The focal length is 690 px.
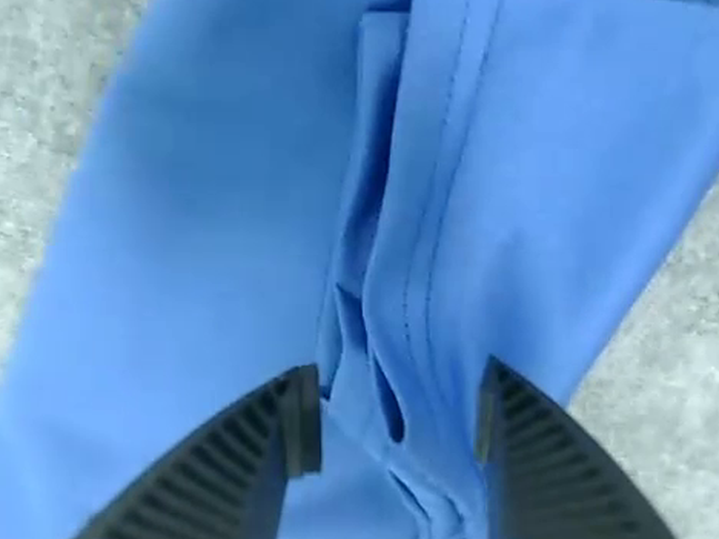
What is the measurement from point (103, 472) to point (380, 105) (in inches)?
4.65

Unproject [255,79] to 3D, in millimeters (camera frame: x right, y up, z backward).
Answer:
(-22, 40, -144)

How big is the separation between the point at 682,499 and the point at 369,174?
0.117 metres

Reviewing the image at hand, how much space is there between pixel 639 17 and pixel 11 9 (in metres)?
0.146

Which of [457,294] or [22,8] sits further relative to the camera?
[22,8]

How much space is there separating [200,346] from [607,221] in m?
0.098

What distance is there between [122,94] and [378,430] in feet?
0.311

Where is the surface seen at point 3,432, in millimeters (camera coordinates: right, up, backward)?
(-95, -43, -186)

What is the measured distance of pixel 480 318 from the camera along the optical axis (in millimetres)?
146

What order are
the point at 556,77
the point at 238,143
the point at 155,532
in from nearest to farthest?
the point at 155,532 → the point at 556,77 → the point at 238,143

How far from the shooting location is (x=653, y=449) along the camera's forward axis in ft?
0.576

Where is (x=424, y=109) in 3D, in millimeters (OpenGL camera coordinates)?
(12, 30, -132)

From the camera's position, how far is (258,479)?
101mm

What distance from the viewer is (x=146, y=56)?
5.80 inches

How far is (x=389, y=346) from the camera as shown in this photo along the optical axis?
0.148m

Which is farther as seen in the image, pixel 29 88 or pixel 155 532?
pixel 29 88

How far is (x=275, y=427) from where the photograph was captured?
0.112 m

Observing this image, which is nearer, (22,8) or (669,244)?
(669,244)

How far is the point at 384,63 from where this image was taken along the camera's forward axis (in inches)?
5.23

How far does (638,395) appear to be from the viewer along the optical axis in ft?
0.569

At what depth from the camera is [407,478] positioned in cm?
15.9

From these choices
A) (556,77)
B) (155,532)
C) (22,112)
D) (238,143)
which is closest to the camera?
(155,532)

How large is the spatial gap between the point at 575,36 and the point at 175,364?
0.117m
